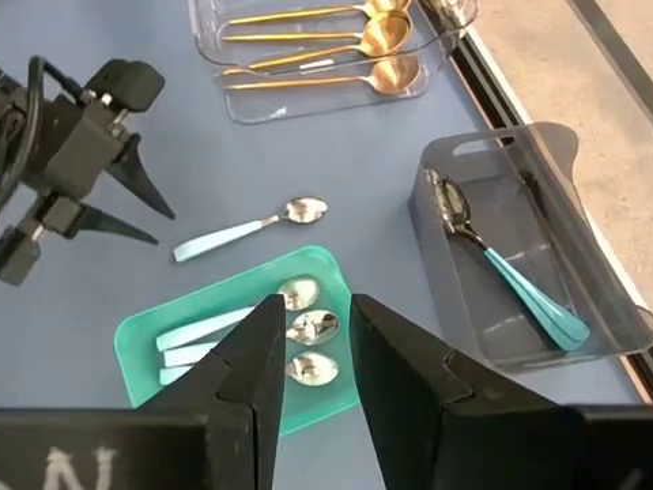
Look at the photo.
If a flashlight at the teal handle at (566,328) were aimed straight at the spoon at (306,208), which way across the photo would its beam point, right or left?
left
For the teal handle at (566,328) to have a larger x coordinate than the spoon at (306,208), which way must the x-axis increase across the image: left or right?
right
If a loop walks image rows from top to bottom, which of the spoon at (306,208) or the teal handle at (566,328) does it hit last?
the teal handle
